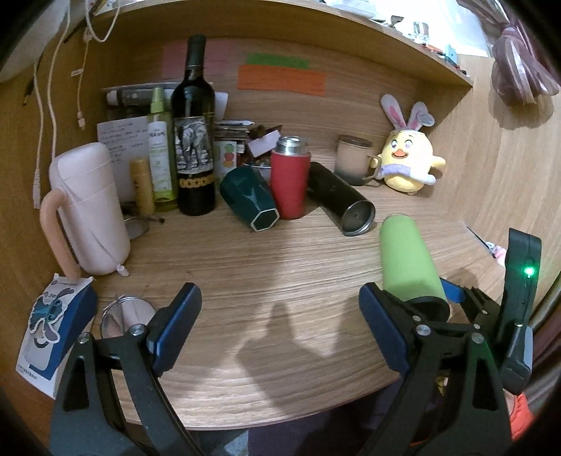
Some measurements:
* **the green cup at pixel [244, 189] length:** 4.1 inches.
* **width (the green cup at pixel [244, 189]):** 2.4 inches.
* **true width of the red flask:** 2.2 inches.
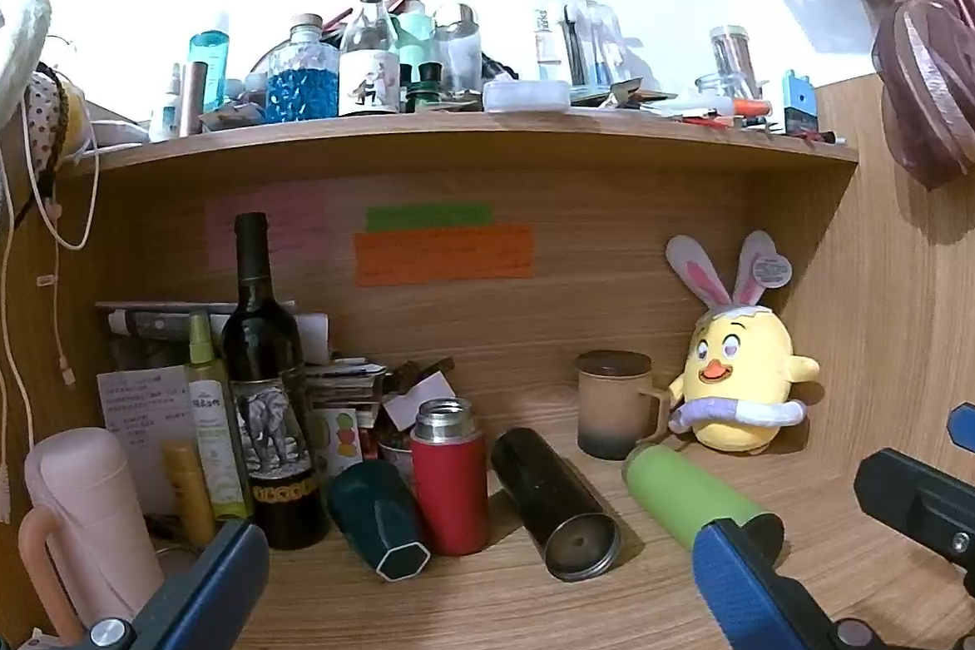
* **width (the black tumbler at pixel [576, 537]):** 2.3 inches.
